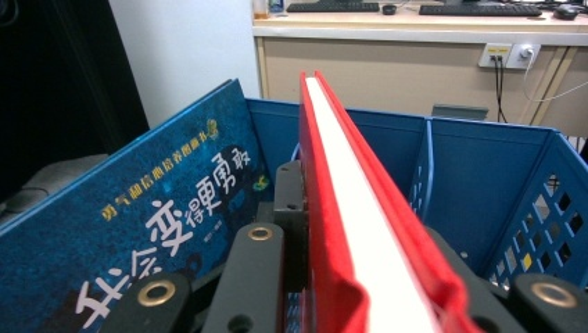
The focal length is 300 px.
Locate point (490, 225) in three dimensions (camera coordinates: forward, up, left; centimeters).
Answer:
(26.0, -5.1, -17.2)

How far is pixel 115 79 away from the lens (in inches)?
53.74

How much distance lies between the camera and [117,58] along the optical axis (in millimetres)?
1310

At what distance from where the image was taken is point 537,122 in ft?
4.005

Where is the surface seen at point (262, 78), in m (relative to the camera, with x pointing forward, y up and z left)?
(1.454, 0.425, 0.145)

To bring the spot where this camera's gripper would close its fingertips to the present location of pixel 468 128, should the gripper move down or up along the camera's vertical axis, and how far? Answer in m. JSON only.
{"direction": "up", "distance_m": 0.035}

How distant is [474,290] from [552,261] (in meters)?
0.181

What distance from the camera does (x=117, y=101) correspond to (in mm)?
1429

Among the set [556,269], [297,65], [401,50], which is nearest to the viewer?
[556,269]

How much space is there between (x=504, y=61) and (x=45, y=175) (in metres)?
2.317

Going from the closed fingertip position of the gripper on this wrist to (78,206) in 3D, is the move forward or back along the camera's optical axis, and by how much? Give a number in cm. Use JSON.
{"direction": "forward", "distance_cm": 3.1}

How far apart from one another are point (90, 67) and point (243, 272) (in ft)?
5.190

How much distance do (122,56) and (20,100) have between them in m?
0.520

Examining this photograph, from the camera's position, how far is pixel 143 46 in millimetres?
1523

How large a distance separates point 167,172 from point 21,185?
180.3 centimetres

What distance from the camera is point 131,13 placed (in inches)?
56.66

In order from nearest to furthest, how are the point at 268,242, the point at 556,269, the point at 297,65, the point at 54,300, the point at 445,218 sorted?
the point at 268,242 < the point at 54,300 < the point at 556,269 < the point at 445,218 < the point at 297,65

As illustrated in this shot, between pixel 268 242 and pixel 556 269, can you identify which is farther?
pixel 556 269

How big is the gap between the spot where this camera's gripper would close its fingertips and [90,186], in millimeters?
115

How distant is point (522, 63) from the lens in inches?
43.23

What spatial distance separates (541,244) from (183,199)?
24.1 cm

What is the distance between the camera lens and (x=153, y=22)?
1432 millimetres

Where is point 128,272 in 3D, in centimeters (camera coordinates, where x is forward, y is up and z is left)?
(16.9, -6.0, 9.3)

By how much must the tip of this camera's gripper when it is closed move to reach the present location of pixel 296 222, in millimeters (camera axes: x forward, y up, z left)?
(-26, -10, 8)

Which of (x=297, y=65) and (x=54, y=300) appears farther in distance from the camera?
(x=297, y=65)

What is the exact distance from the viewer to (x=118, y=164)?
16.2 cm

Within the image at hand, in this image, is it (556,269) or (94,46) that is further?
(94,46)
